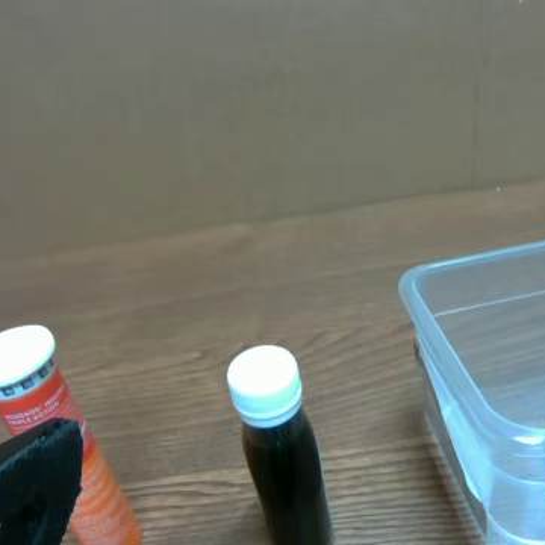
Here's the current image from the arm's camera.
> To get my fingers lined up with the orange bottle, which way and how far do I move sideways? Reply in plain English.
Relative to the jaws, the side-to-side position of the orange bottle is 4.5 inches left.
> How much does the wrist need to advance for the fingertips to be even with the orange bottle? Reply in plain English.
For the fingertips to be even with the orange bottle, the arm must advance 3.1 inches.
